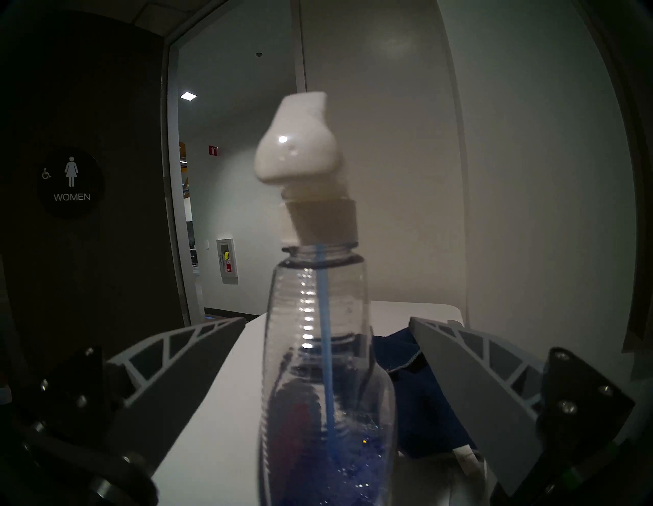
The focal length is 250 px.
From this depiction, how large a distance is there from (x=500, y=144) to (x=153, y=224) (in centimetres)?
137.8

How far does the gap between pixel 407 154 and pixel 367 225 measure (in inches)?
8.99

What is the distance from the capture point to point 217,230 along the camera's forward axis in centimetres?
332.2

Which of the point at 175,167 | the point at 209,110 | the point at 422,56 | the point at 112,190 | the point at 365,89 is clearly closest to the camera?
the point at 422,56

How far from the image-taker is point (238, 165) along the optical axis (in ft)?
9.569

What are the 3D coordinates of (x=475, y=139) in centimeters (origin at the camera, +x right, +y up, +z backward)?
(23.7, 18.2, -36.3)

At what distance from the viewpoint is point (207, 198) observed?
3314 millimetres

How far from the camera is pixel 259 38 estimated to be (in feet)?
5.451

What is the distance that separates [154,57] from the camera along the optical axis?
107.3 centimetres

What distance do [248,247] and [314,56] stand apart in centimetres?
257.4

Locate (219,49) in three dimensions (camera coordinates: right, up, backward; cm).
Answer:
(-86.9, 168.3, -174.3)

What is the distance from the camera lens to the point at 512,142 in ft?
1.103

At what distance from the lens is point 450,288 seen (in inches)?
25.77

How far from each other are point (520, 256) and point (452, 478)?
1.080ft

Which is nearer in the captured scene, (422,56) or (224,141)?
(422,56)

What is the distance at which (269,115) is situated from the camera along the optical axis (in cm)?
257.7

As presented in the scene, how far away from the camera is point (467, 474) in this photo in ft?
0.552

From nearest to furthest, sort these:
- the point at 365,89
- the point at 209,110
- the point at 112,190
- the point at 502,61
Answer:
1. the point at 502,61
2. the point at 365,89
3. the point at 112,190
4. the point at 209,110

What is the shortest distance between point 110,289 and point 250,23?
194.1 cm

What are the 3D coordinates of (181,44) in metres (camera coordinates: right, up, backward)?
(-0.843, 1.228, -1.174)

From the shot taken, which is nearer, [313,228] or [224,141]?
[313,228]

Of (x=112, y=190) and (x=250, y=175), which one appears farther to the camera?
(x=250, y=175)

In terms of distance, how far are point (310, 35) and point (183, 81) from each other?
211.8 centimetres
